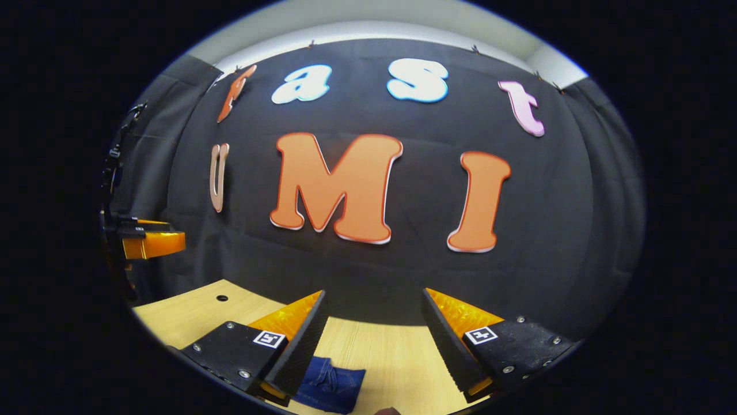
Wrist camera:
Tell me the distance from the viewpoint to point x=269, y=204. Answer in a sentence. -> In this image, the depth of point x=269, y=204 is roughly 0.461 m.
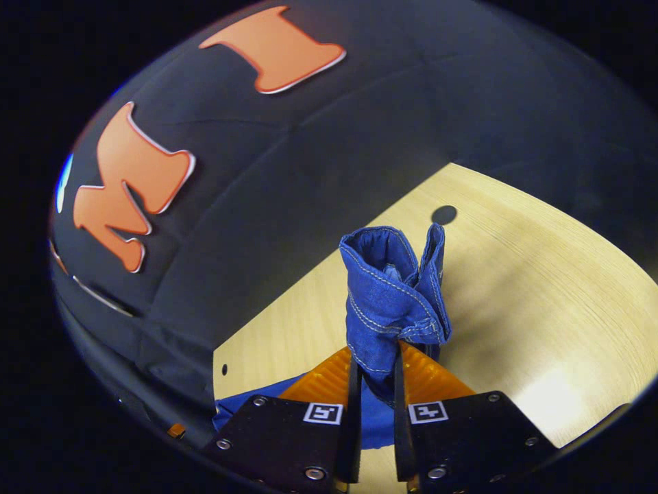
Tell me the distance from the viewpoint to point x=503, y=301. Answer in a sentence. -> In this image, the depth of point x=503, y=301 is roughly 0.187 m.
